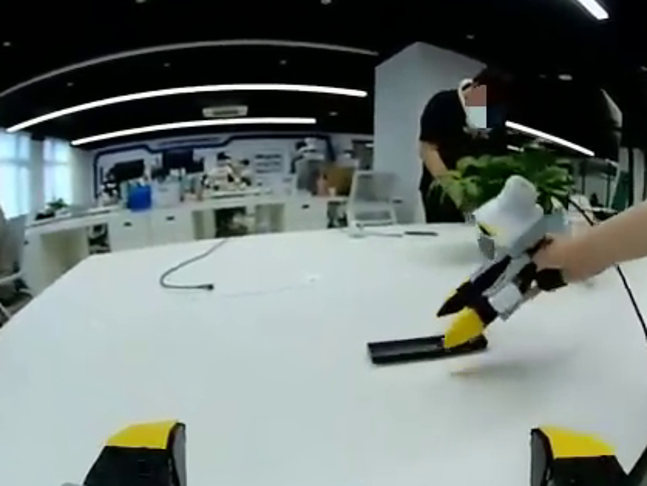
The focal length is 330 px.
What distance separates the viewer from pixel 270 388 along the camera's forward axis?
0.312 metres

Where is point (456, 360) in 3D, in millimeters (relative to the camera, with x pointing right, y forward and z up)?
(154, 343, -137)

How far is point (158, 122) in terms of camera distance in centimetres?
449.9

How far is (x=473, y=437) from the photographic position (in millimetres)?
219

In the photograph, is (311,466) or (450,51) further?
(450,51)

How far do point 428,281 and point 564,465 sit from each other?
0.584 meters

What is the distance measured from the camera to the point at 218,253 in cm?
90.2

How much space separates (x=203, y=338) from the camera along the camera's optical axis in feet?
1.371

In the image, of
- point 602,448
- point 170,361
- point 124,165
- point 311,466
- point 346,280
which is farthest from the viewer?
point 124,165

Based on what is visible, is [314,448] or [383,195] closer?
[314,448]

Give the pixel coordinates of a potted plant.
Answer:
[507, 170]

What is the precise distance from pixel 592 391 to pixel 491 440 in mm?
151

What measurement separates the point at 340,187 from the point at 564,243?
9.267 feet

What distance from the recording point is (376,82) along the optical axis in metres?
3.788

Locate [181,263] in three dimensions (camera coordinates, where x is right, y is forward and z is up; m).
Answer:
(-0.381, 0.814, -0.047)

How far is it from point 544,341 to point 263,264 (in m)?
0.622

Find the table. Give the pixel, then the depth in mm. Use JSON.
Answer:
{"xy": [238, 378], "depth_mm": 328}

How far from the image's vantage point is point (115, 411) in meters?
0.254

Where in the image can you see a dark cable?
[204,287]

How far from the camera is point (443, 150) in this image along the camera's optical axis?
1.296 metres
